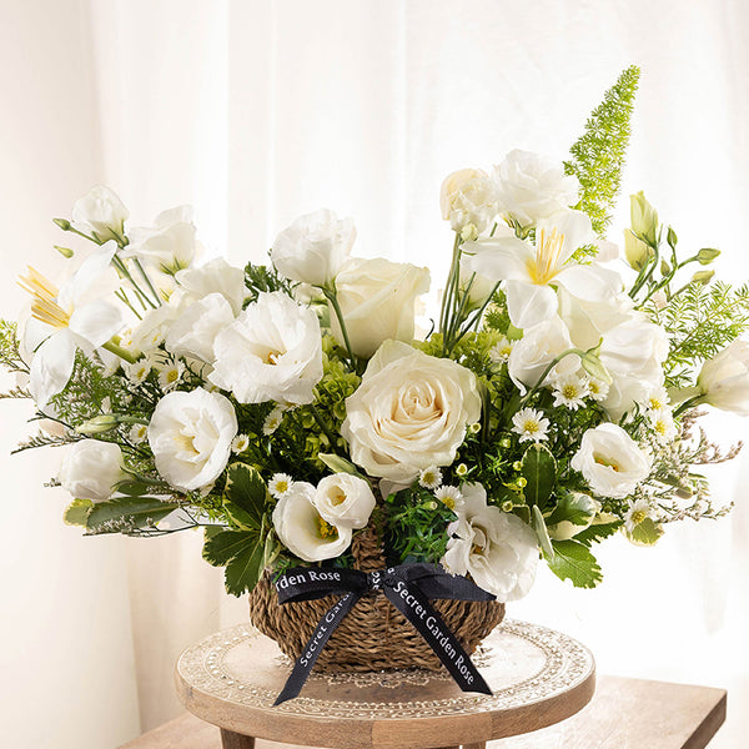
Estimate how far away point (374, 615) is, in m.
0.826
